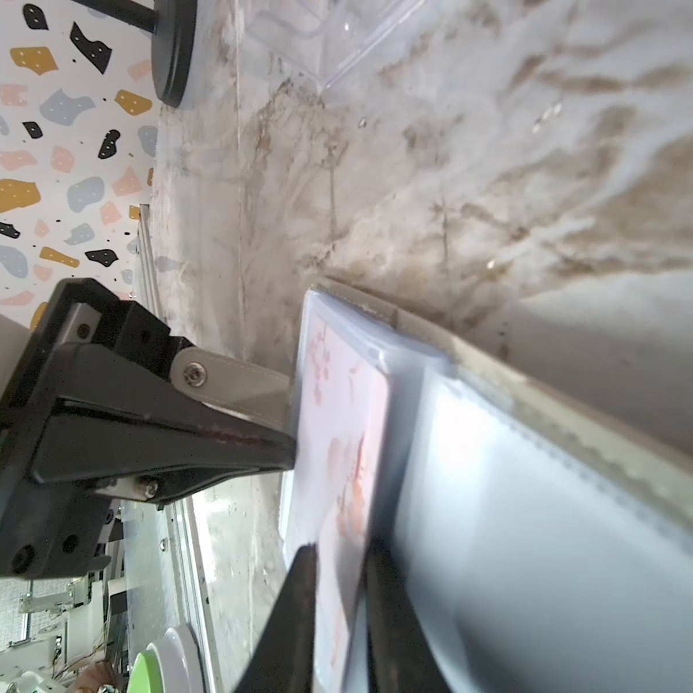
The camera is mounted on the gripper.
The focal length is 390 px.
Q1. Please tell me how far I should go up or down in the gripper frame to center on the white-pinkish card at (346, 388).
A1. up by 1.4 inches

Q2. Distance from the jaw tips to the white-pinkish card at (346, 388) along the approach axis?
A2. ~0.8 inches

